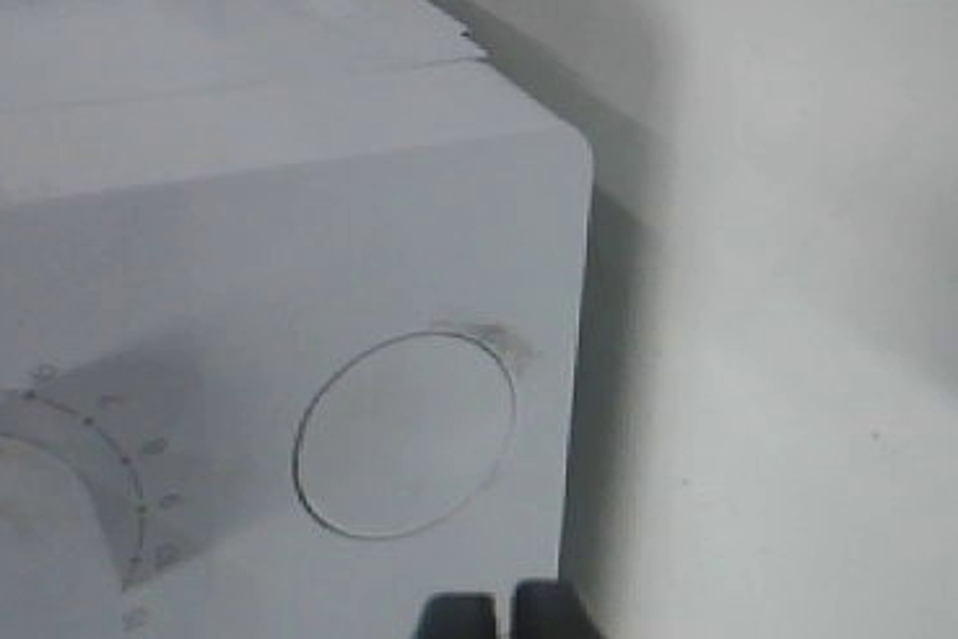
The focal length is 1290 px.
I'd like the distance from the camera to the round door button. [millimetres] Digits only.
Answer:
189
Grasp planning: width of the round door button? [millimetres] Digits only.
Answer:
36
